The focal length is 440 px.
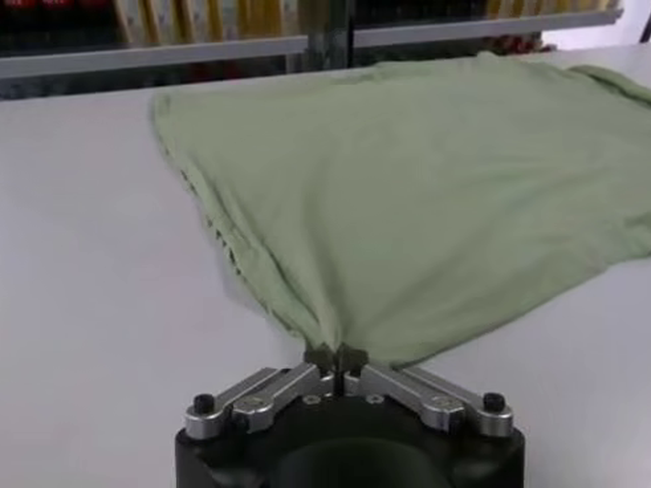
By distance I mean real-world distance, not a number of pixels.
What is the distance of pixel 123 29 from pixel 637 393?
1.109m

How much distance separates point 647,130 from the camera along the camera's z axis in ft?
1.537

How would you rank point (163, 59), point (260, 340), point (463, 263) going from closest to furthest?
point (260, 340)
point (463, 263)
point (163, 59)

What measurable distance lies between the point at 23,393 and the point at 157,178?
21.6 centimetres

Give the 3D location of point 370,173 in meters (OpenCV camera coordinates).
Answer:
(0.038, -0.061, 0.379)

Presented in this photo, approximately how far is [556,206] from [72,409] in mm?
347

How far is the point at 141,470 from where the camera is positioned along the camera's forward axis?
0.593 ft

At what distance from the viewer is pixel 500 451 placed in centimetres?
14.7

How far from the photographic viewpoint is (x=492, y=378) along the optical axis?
8.57 inches

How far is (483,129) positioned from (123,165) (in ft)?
1.173

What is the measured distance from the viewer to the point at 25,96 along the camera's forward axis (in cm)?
110.4

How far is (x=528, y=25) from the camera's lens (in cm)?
125.7

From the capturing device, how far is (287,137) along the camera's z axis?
0.435 meters

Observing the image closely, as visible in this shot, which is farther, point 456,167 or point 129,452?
point 456,167

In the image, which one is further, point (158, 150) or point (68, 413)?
point (158, 150)

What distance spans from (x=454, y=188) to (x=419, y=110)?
0.168 m

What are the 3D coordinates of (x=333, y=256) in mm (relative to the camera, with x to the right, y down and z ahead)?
(5, 8, 290)

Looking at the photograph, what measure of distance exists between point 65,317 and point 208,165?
0.605 feet

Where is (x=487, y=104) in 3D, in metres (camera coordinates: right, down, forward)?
(0.187, -0.162, 0.517)

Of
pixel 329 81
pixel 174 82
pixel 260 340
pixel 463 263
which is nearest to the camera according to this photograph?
pixel 260 340

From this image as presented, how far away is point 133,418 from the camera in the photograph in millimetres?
200

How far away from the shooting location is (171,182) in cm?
37.5
